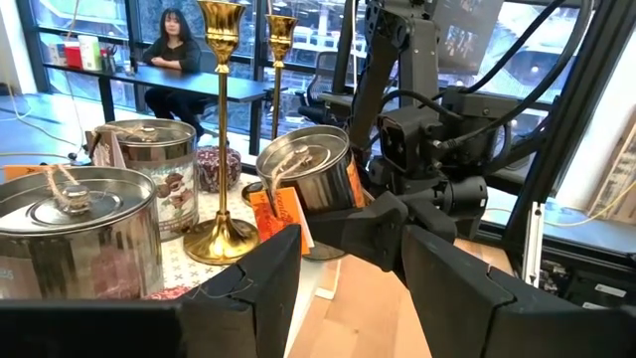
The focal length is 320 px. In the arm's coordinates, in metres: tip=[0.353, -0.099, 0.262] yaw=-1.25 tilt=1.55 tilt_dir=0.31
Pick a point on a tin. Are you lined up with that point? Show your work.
Tin: pixel (309, 173)
Going straight down, the gripper lands: below the picture
Error right in the picture: about -0.014 m
Error up in the picture: about 0.128 m
Picture right, in the arm's axes = (cos(yaw), sin(yaw)) = (cos(-1.25), sin(-1.25)) = (0.315, -0.949)
Picture up, in the arm's axes = (-sin(yaw), cos(yaw)) = (0.949, 0.315)
Move = error right * picture right + error up * picture up = -0.014 * (0.315, -0.949) + 0.128 * (0.949, 0.315) = (0.117, 0.054) m
New position = tip + move = (0.353, -0.099) + (0.117, 0.054) = (0.470, -0.045) m
Length of the move = sqrt(0.117^2 + 0.054^2) = 0.129 m
Lined up (within 0.02 m)? 0.129 >= 0.02, so no
